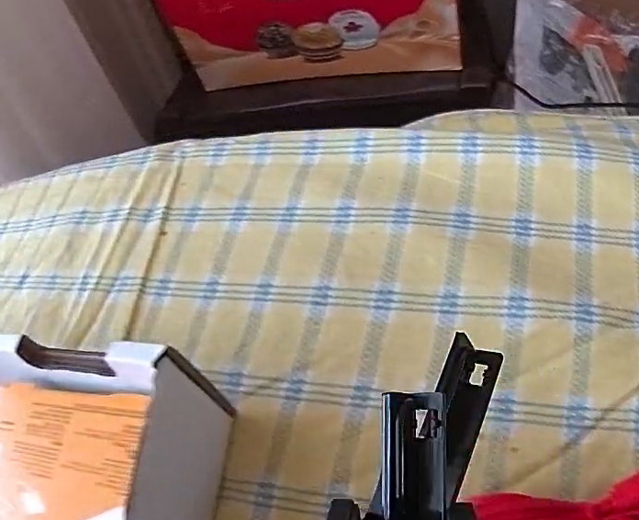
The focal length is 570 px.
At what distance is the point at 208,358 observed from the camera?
0.26 meters

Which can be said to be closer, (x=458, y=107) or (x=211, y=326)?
(x=211, y=326)

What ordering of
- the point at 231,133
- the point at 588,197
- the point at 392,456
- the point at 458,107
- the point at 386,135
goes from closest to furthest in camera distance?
the point at 392,456 → the point at 588,197 → the point at 386,135 → the point at 458,107 → the point at 231,133

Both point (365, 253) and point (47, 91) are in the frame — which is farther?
point (47, 91)

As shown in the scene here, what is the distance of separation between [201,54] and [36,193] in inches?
13.90

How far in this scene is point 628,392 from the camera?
19.9 centimetres

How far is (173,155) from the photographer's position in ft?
1.17

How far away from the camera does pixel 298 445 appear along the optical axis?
224mm

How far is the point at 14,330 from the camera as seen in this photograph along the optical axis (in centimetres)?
31.2

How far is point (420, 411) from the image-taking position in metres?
0.12

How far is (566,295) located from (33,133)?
533mm

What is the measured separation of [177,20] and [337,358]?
54.0 centimetres

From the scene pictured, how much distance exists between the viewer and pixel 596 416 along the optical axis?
0.20 m

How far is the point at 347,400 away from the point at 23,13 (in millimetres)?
510

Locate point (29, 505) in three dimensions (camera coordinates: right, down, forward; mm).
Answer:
(-117, 88, 184)

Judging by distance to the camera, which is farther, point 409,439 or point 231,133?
point 231,133

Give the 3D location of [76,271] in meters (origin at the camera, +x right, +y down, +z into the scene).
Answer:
(-0.148, 0.002, 0.323)

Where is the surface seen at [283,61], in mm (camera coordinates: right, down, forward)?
(-49, -245, 664)

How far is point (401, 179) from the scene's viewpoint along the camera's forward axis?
0.966 feet

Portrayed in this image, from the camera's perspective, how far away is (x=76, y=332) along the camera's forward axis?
295 mm

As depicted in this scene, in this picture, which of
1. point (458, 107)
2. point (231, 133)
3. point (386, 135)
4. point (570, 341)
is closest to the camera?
point (570, 341)

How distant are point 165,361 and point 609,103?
0.51 metres

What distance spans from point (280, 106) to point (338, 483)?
21.19 inches
